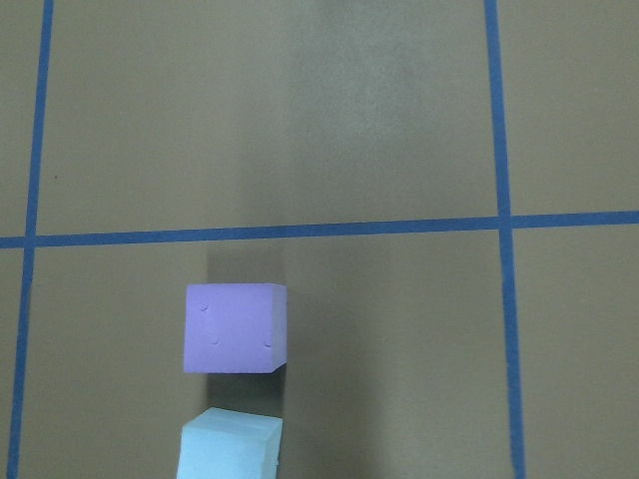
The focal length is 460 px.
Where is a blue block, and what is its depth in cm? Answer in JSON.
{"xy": [227, 444], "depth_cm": 30.0}
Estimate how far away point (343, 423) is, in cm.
35.4
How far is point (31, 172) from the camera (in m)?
0.410
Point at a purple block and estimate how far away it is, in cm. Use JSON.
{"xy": [236, 321], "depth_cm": 31.3}
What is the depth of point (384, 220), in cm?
37.1
